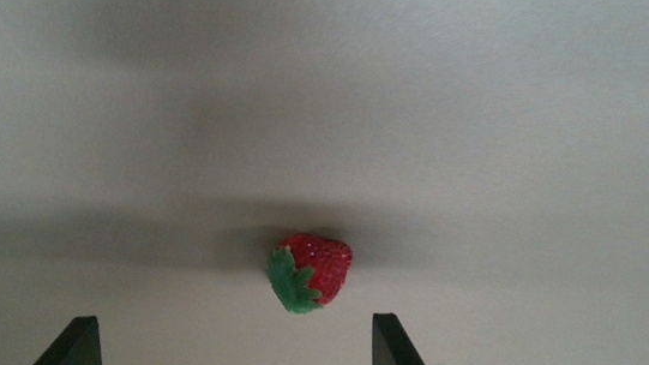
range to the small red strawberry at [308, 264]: 18 centimetres
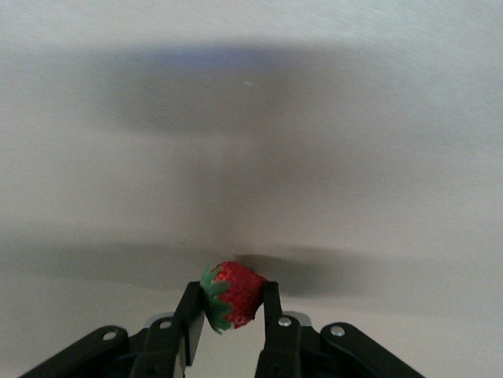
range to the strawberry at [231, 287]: 14 centimetres
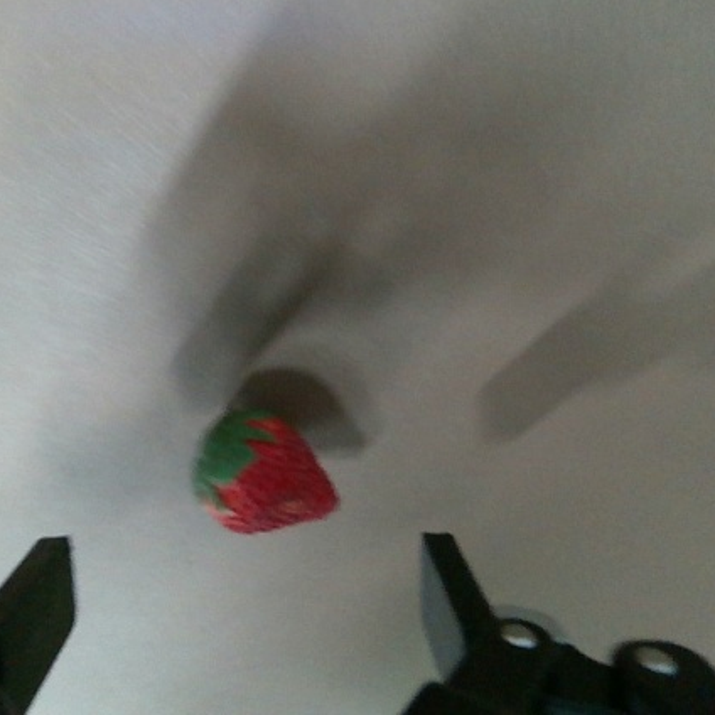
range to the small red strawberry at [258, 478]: 17 centimetres
